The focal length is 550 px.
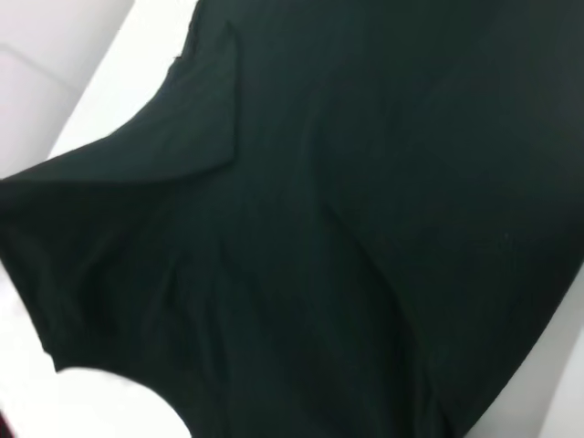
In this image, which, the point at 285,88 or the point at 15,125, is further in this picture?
the point at 15,125

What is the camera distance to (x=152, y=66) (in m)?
0.665

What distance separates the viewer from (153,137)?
0.544 m

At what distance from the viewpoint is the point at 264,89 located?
47.6 centimetres

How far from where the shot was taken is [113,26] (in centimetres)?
90.1

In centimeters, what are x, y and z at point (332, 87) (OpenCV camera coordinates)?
(2.6, -10.1, 41.7)

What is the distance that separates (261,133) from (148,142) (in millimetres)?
145

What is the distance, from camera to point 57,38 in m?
0.856

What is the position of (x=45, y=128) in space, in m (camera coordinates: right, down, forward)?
(-0.395, -0.145, 0.873)

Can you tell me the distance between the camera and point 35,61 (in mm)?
845

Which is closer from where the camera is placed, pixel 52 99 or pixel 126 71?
pixel 126 71

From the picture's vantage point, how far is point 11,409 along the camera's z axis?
576 mm

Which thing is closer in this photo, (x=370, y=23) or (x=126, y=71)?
(x=370, y=23)

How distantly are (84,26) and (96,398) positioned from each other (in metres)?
0.619

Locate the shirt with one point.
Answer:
[347, 211]

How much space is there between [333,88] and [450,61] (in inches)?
3.45

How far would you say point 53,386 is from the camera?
546mm

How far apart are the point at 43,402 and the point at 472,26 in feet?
1.665
